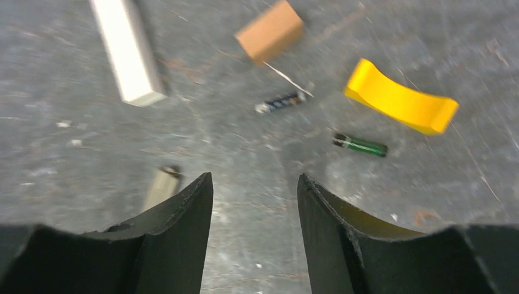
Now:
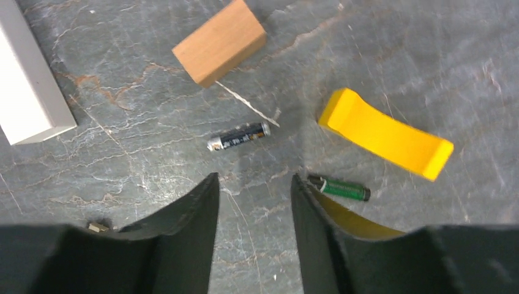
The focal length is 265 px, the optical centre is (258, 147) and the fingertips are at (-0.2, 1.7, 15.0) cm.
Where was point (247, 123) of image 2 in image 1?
[287, 93]
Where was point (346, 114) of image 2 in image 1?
[363, 80]
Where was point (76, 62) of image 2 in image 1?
[169, 52]
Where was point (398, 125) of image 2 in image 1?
[408, 90]
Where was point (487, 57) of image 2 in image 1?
[491, 37]
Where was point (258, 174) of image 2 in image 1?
[294, 133]
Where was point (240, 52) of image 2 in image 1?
[285, 36]
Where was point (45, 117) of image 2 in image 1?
[148, 83]
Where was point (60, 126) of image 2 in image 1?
[156, 92]
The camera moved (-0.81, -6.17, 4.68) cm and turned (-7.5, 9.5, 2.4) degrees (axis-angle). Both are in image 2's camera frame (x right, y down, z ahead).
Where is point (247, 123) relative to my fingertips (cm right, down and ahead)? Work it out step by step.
In image 1: (287, 93)
Lens distortion: small
With the camera's turn undone = (287, 93) rotated by (7.5, -9.5, -2.4) degrees = (240, 56)
Parallax in y = 56 − 123 = -67 px
Pixels from centre = 56 − 147 = -91 px
Depth = (focal length × move down − pixels from centre × move ahead) ÷ parallax = (265 × (-6.17) − (-91) × 4.68) ÷ (-67) = (-1635.05 − (-425.88)) ÷ (-67) = -1209.17 ÷ (-67) = 18.0 cm
Right of the camera = (x − centre x) × depth ÷ focal length = (247 − 258) × 18.0 ÷ 265 = -0.7 cm
Down from the camera = (y − centre y) × depth ÷ focal length = (123 − 147) × 18.0 ÷ 265 = -1.6 cm
From the fingertips = (right, down, depth) − fingertips = (-0.7, -1.6, 18.0) − (-0.2, 1.7, 15.0) = (-0.5, -3.3, 3.0) cm
Would the fingertips close on that exact spot? no
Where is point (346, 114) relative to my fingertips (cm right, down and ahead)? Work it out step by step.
In image 1: (363, 80)
Lens distortion: small
With the camera's turn undone = (363, 80) rotated by (7.5, -9.5, -2.4) degrees = (315, 42)
Parallax in y = 42 − 114 = -72 px
Pixels from centre = 42 − 147 = -105 px
Depth = (focal length × move down − pixels from centre × move ahead) ÷ parallax = (265 × (-6.17) − (-105) × 4.68) ÷ (-72) = (-1635.05 − (-491.4)) ÷ (-72) = -1143.65 ÷ (-72) = 15.9 cm
Right of the camera = (x − centre x) × depth ÷ focal length = (346 − 258) × 15.9 ÷ 265 = 5.3 cm
Down from the camera = (y − centre y) × depth ÷ focal length = (114 − 147) × 15.9 ÷ 265 = -2.0 cm
From the fingertips = (right, down, depth) − fingertips = (5.3, -2.0, 15.9) − (-0.2, 1.7, 15.0) = (5.5, -3.7, 0.9) cm
Would the fingertips close on that exact spot? no
